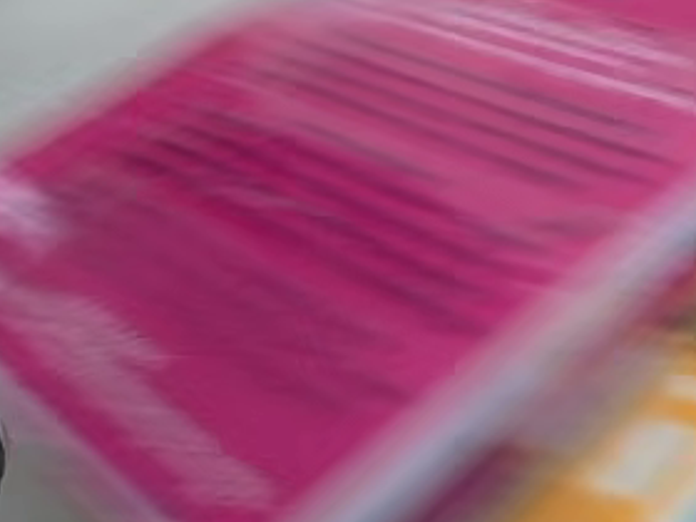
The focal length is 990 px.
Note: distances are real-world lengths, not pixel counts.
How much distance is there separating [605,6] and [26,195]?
0.467 feet

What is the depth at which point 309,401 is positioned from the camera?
0.16 m

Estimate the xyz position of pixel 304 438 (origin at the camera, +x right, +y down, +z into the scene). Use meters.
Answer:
(-0.007, 0.028, 0.151)

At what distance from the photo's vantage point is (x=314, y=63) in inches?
9.35

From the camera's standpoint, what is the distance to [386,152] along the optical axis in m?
0.21

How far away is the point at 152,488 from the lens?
0.472 ft

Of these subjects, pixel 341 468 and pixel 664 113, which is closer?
pixel 341 468

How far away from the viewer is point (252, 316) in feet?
0.56

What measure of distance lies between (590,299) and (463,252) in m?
0.02

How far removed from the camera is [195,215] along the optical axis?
0.20 metres

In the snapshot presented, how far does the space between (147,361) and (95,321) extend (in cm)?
1.5

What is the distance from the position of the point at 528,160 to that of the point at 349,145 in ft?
0.12

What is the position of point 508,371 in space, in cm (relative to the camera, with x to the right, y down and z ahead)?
(2.6, 1.9, 16.4)

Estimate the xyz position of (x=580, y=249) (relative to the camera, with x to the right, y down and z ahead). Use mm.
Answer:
(43, -2, 185)

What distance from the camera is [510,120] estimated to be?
0.700 ft

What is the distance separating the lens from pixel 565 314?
174 mm

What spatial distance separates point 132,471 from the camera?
0.480ft

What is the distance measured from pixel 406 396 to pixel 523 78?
0.313 feet

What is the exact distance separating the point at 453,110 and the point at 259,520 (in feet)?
0.36
